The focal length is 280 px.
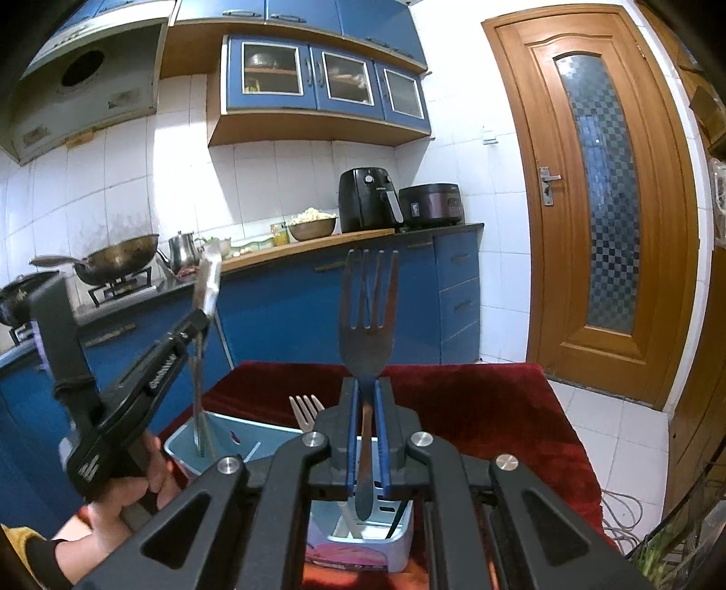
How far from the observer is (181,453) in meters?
0.18

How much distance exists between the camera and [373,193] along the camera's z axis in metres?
1.06

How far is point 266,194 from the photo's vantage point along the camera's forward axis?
1095 millimetres

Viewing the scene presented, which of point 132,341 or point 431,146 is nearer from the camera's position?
point 132,341

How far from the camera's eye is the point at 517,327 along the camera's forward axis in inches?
50.72

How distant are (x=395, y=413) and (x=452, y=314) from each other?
121.7cm

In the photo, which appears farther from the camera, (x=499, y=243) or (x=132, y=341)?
(x=499, y=243)

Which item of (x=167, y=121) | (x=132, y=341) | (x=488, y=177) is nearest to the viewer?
(x=132, y=341)

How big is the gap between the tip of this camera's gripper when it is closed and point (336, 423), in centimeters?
4.1

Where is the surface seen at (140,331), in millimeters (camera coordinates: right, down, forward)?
(-511, 39, 487)

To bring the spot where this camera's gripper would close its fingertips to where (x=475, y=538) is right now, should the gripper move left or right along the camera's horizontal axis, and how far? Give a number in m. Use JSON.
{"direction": "right", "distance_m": 0.022}

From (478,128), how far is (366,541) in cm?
152.6

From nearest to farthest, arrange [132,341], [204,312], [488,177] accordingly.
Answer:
[204,312] < [132,341] < [488,177]

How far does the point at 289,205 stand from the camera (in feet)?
3.84

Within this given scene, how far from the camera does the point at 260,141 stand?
3.313 feet

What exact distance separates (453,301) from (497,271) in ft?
1.05

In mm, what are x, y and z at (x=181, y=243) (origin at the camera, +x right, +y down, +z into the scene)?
(-660, -257, 827)

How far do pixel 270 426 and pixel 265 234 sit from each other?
1.08 metres

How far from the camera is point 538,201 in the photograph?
993mm

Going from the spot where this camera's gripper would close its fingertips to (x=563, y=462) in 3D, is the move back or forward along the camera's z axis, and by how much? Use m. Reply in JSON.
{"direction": "forward", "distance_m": 0.064}

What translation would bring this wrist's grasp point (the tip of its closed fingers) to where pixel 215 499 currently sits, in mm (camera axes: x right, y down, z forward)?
(-38, 9, -79)

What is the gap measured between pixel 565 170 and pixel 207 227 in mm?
1528

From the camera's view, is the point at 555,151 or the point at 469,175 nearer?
the point at 555,151

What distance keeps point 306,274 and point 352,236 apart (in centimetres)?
17.8

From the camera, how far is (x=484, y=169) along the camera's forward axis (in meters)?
1.14

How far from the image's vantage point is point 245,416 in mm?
368

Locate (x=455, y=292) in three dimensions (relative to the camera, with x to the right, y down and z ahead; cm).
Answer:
(42.0, -10.5, 122.9)
